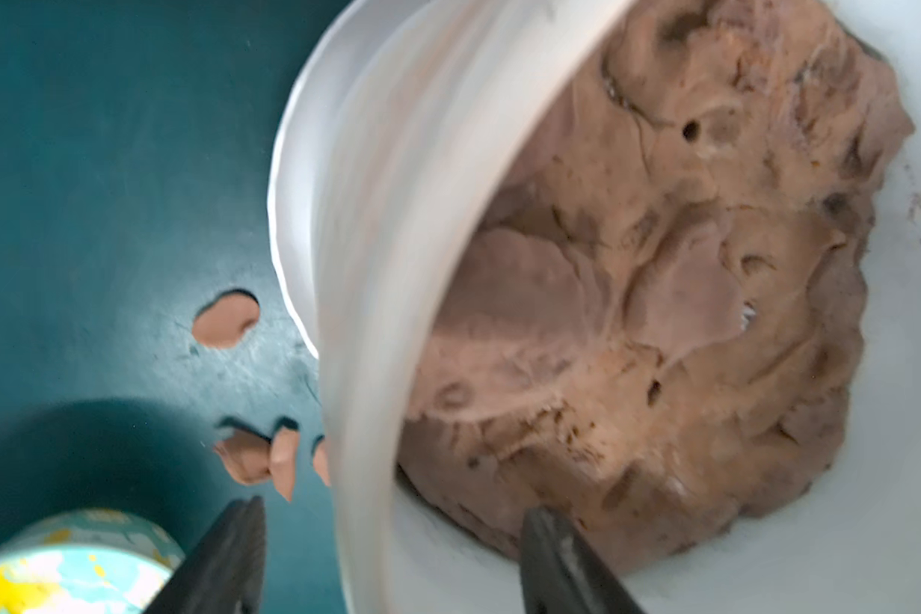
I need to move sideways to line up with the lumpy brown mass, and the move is 7.2 cm right.
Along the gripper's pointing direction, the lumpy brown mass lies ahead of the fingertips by 5.5 cm.
